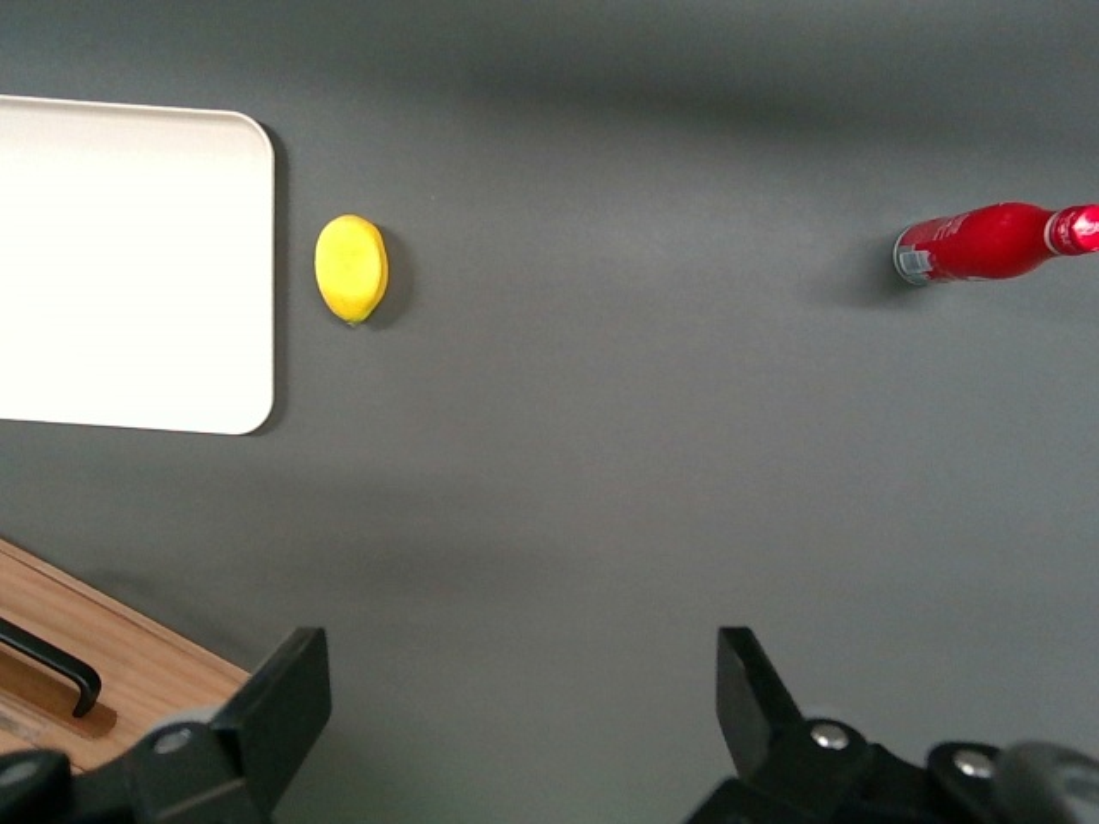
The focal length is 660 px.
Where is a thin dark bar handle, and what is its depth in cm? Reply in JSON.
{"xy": [66, 665], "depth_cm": 48.0}
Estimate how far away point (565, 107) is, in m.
0.55
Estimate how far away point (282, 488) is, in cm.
59.3
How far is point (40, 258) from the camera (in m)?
0.56
